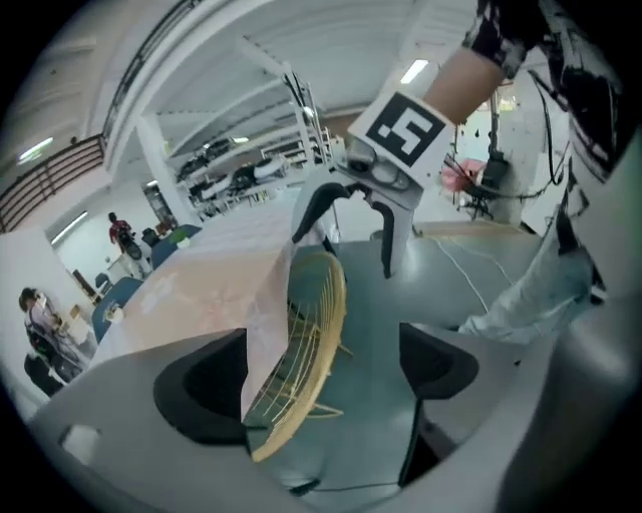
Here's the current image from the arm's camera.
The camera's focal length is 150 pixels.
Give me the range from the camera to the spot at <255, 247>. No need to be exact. 39 centimeters.
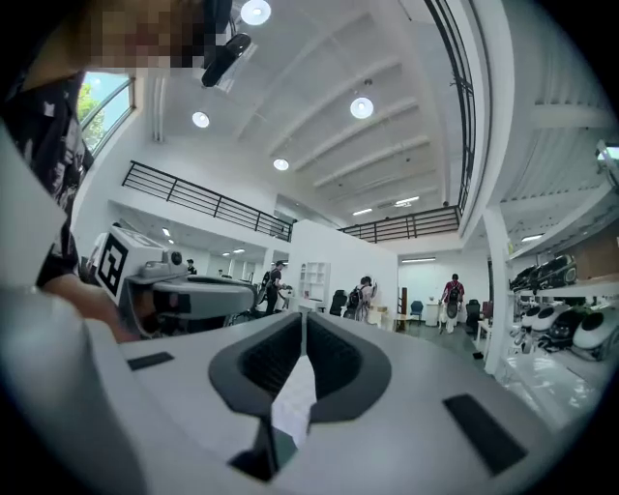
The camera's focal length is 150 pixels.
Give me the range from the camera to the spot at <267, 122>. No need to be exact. 406 centimeters.
